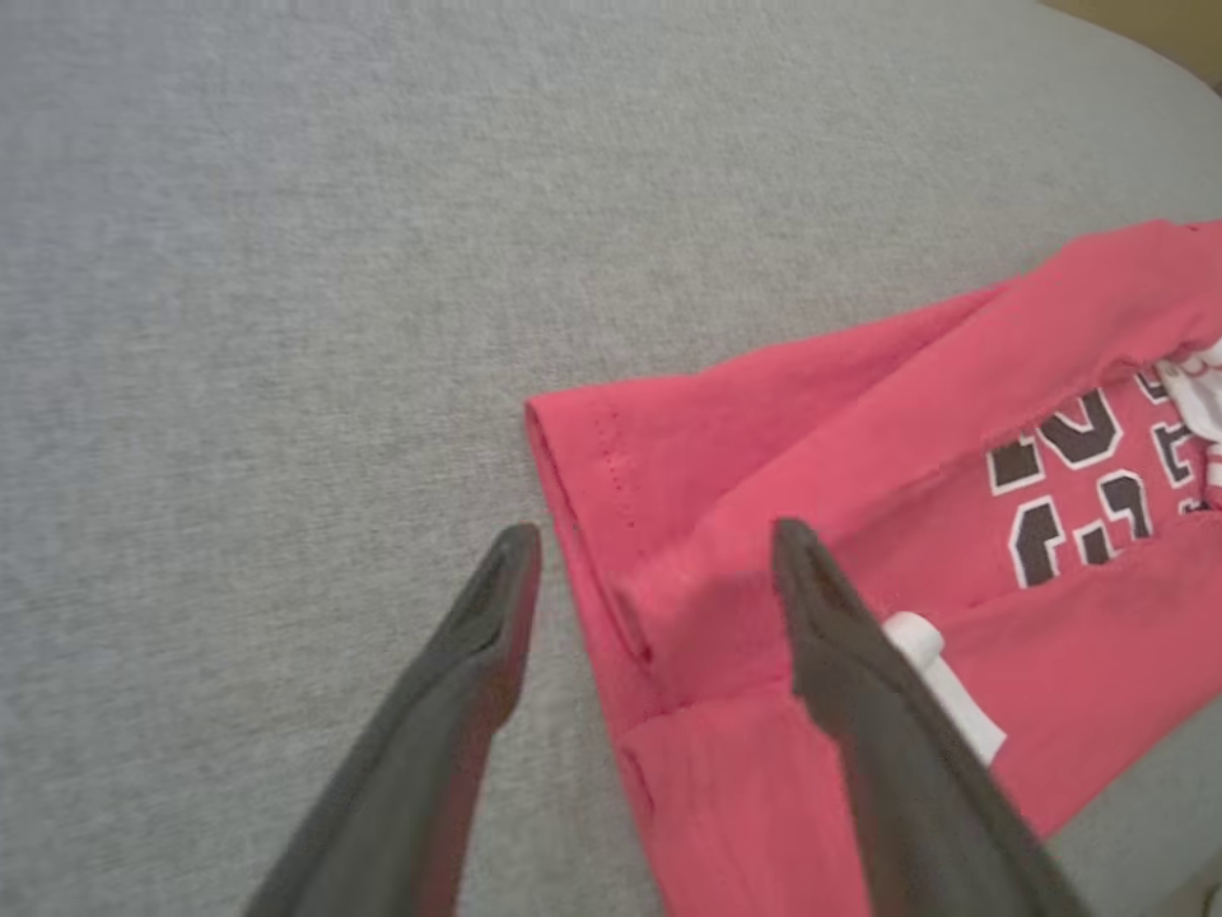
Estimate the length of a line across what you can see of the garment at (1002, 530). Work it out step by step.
Actual size ≈ 15.9 cm
Edge pixels: (936, 304), (1083, 804)
Apparent size = √((1083 - 936)² + (804 - 304)²) = 521 px
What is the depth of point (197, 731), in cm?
11.4
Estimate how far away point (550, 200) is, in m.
0.175
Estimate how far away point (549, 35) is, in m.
0.197
